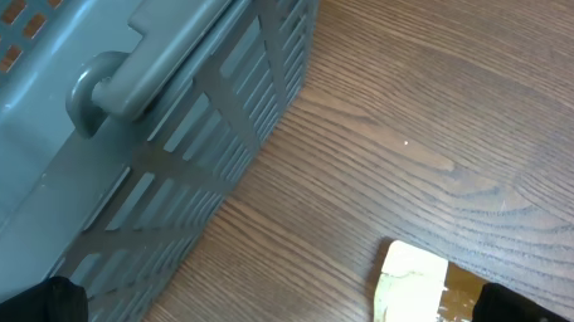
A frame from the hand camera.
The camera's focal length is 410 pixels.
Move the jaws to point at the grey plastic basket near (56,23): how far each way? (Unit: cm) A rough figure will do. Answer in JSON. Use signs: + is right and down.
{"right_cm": -21, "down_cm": -2}
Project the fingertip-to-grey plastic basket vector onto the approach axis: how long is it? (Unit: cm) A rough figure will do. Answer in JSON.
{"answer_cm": 33}
